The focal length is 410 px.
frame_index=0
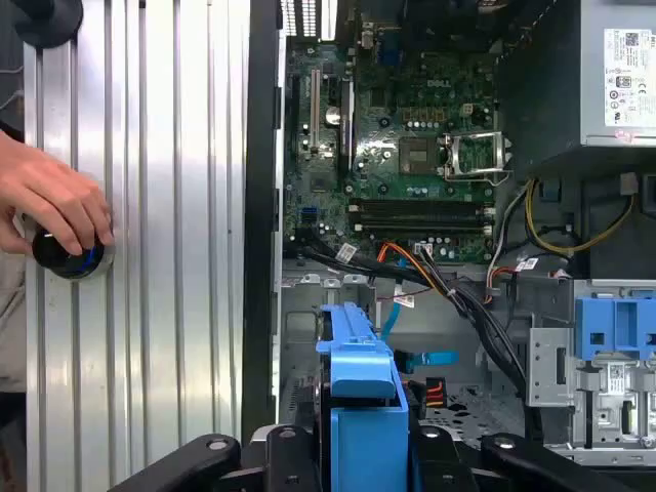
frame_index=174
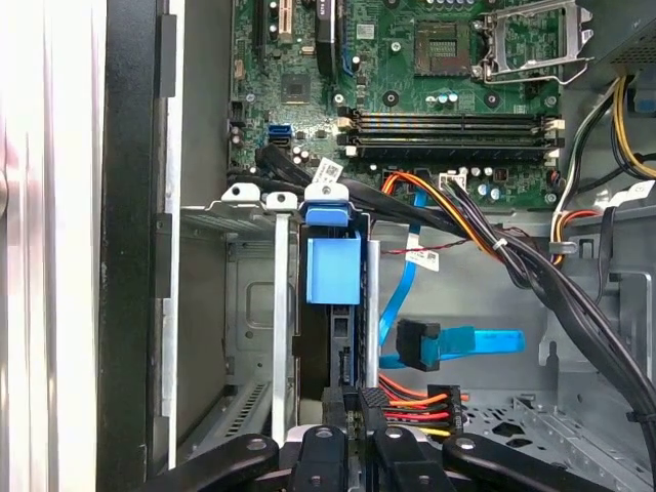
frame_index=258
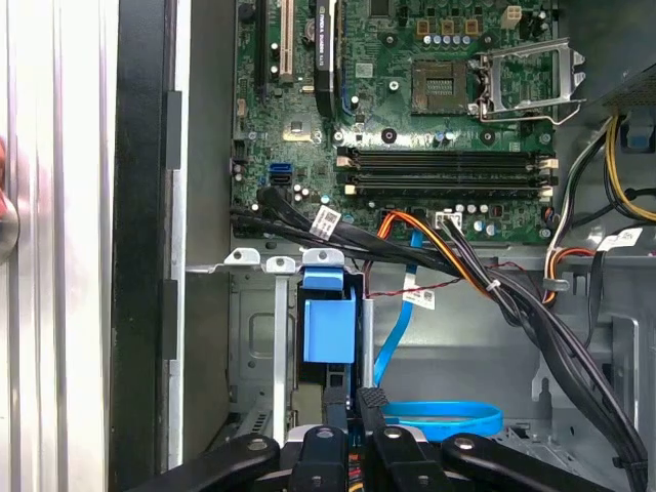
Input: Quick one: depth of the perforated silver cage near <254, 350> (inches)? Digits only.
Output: 12.9
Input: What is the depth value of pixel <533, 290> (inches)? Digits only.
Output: 12.4
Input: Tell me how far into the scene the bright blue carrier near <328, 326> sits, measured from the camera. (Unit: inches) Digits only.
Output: 6.7
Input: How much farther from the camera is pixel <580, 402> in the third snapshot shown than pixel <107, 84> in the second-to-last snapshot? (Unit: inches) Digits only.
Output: 2.1
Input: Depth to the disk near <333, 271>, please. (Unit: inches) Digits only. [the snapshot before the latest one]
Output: 6.4
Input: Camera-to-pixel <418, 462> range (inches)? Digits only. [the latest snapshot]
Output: 3.8
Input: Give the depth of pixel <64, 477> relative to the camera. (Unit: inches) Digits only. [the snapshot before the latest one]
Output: 12.9
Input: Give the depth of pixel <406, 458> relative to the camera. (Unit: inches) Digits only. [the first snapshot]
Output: 4.3
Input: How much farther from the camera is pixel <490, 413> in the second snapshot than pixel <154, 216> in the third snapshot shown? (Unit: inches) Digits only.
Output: 5.4
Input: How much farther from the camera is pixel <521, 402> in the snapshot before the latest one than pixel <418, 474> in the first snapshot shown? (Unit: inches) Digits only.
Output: 8.5
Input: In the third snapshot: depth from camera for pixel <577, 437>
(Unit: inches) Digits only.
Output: 11.1
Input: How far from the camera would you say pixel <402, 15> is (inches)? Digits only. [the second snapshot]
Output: 12.1
